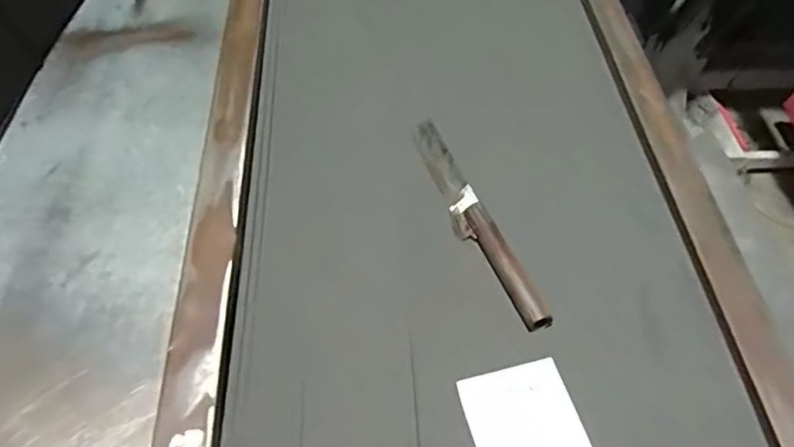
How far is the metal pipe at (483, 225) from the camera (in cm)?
51.9
